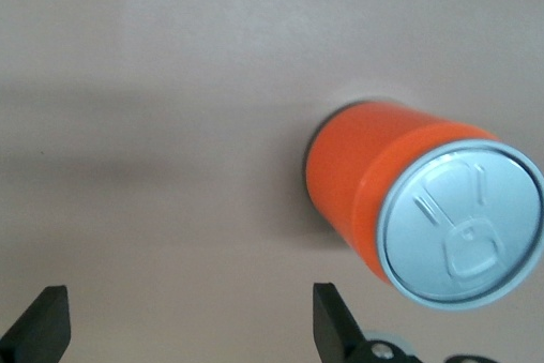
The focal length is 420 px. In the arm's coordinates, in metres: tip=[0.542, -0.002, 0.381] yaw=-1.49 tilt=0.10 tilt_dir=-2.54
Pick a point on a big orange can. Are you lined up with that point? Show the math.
Big orange can: pixel (443, 207)
Where the gripper would land: (192, 126)
Offset right in the picture: about 0.221 m
Offset up in the picture: about -0.044 m
Picture right, in the arm's axes = (cos(yaw), sin(yaw)) = (cos(-1.49), sin(-1.49)) = (0.081, -0.997)
Picture up, in the arm's axes = (-sin(yaw), cos(yaw)) = (0.997, 0.081)
Move = offset right * picture right + offset up * picture up = 0.221 * (0.081, -0.997) + (-0.044) * (0.997, 0.081) = (-0.026, -0.224) m
New position = tip + move = (0.542, -0.002) + (-0.026, -0.224) = (0.516, -0.226) m
Distance to move = sqrt((-0.026)^2 + (-0.224)^2) = 0.226 m
Lined up (within 0.02 m)? 0.226 >= 0.02, so no
